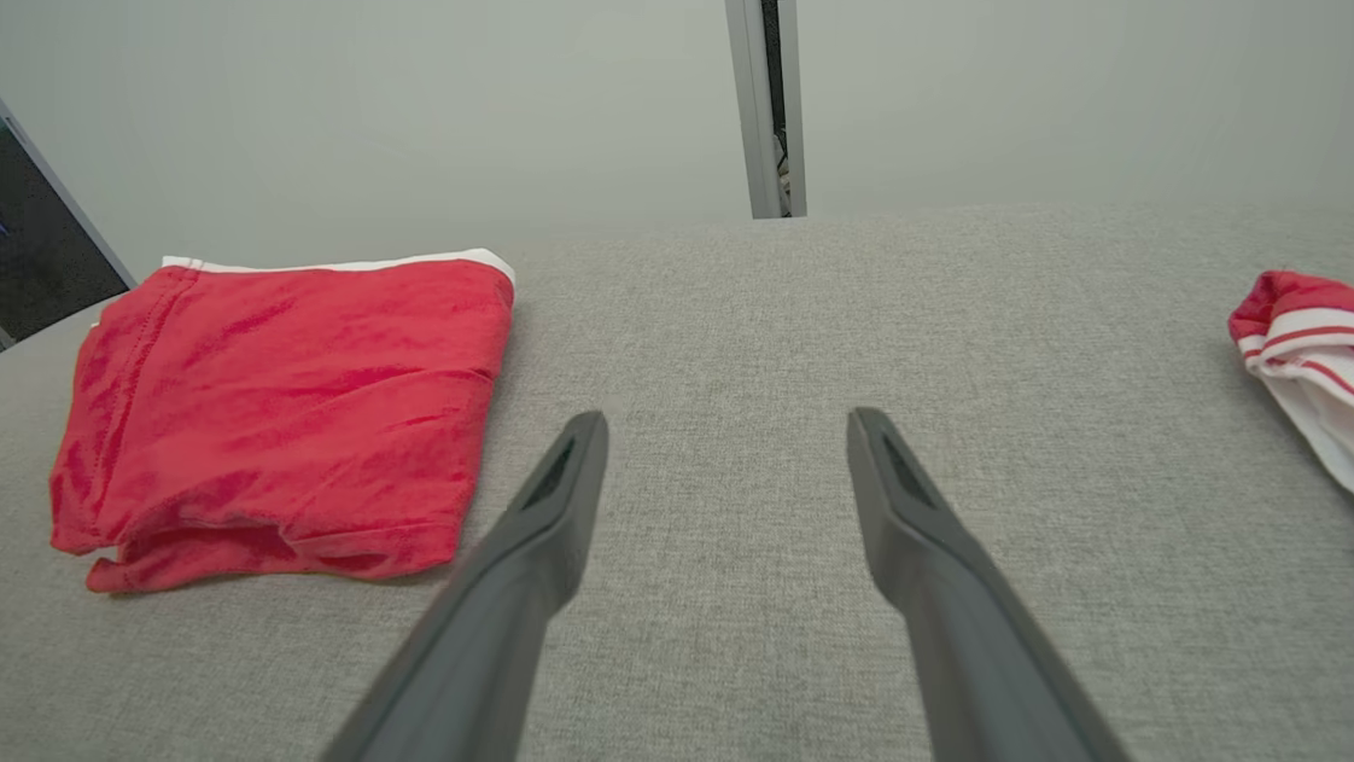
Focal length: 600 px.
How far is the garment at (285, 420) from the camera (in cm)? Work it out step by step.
Physical size ≈ 15.4 cm
Edge pixels: (67, 427), (486, 415)
Apparent size = √((486 - 67)² + (427 - 415)²) = 419 px
Distance = focal length · physical size / apparent size = 600 · 15.4 / 419 = 22.1 cm
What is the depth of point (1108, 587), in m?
0.166
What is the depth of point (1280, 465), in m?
0.189
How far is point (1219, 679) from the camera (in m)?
0.145
